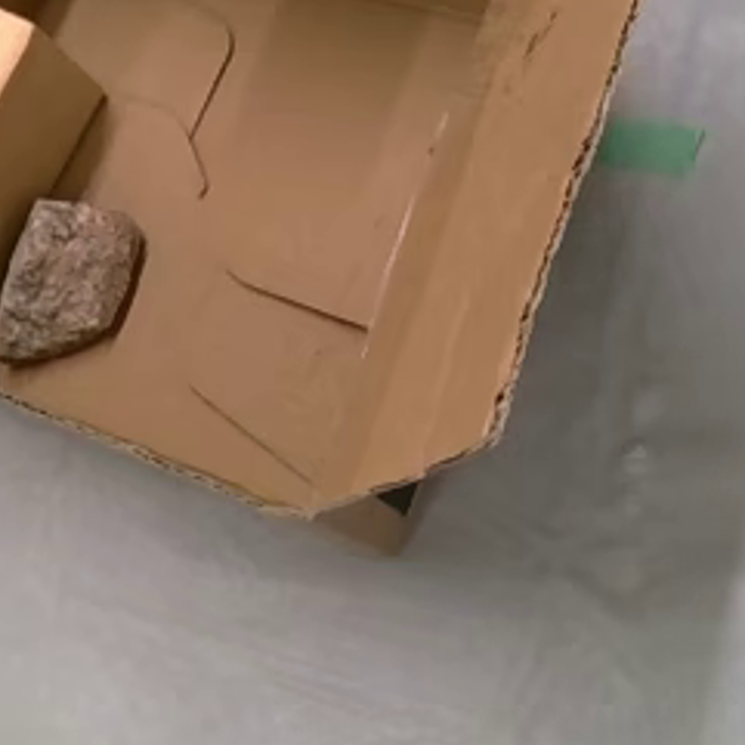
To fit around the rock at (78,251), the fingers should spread 4.1 centimeters.
